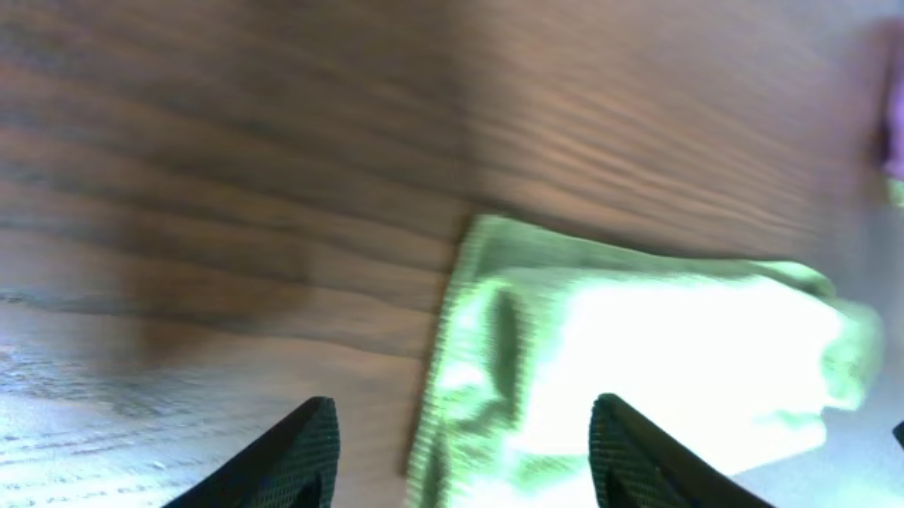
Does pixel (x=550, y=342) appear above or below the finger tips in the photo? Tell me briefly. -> Pixel (x=550, y=342) appears above the finger tips in the photo.
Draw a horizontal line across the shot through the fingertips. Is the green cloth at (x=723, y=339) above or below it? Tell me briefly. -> In the shot, the green cloth at (x=723, y=339) is above the fingertips.
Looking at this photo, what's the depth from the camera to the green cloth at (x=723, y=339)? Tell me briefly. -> The green cloth at (x=723, y=339) sits about 23.1 cm away.
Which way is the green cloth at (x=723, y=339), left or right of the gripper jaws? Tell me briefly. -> Right, that's it.
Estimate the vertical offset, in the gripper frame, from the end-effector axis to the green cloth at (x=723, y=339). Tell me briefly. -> The gripper should go 6.8 cm down.
